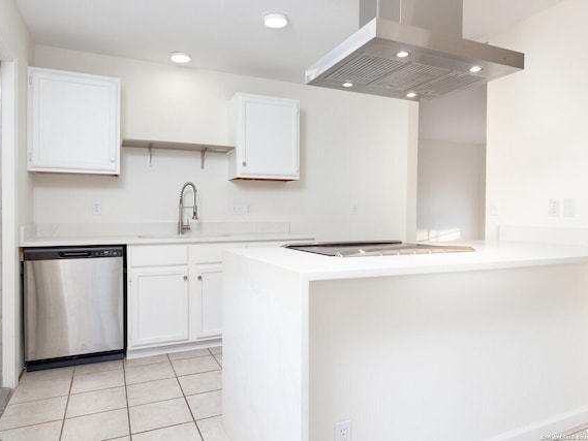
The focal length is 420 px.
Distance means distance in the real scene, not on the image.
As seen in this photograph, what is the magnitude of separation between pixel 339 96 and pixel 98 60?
220cm

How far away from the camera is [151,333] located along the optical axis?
9.77 feet

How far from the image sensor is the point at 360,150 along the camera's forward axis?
4.33 meters

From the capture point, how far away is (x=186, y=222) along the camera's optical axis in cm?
360

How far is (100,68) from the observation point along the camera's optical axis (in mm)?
3322

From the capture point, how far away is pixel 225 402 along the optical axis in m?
1.91

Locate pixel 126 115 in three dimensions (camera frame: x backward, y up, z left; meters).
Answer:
(-3.40, 0.86, 1.36)

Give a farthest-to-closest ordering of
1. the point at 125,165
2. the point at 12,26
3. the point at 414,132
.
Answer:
the point at 414,132, the point at 125,165, the point at 12,26

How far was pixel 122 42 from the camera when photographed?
3.08m

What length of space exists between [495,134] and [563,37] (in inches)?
25.8

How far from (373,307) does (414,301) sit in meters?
0.19

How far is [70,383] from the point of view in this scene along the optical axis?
2525 millimetres

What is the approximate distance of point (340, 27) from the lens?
280 centimetres

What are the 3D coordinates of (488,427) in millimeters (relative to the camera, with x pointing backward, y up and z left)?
(-1717, -858, -807)

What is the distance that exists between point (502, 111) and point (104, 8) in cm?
260

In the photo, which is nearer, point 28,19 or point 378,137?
point 28,19

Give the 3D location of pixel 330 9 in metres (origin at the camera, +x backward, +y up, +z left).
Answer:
(-2.55, 1.29, -0.22)

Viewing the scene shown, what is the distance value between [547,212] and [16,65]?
3252mm

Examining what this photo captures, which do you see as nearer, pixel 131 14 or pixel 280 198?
pixel 131 14

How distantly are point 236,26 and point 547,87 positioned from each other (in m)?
1.99

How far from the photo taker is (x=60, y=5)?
254 centimetres

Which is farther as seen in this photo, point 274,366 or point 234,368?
point 234,368

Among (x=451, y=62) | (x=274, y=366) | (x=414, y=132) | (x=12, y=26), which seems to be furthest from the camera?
(x=414, y=132)
